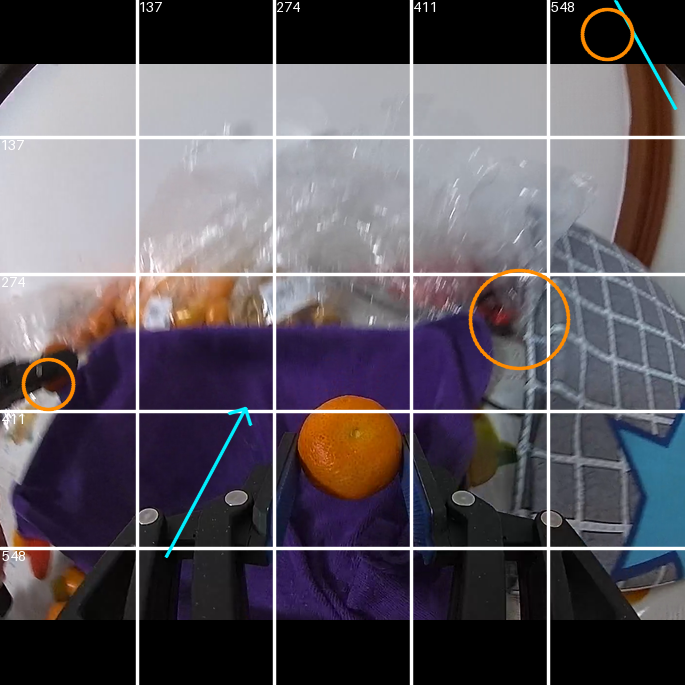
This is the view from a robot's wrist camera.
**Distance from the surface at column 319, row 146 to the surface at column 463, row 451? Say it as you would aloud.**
twelve inches

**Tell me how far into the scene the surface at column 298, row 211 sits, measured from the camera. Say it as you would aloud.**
eleven inches

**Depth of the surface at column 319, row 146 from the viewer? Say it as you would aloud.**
eleven inches

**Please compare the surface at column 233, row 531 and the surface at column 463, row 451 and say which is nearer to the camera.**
the surface at column 233, row 531

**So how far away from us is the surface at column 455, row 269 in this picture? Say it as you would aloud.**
nine inches

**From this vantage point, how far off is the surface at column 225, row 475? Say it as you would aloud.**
seven inches

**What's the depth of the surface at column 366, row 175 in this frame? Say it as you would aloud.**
ten inches

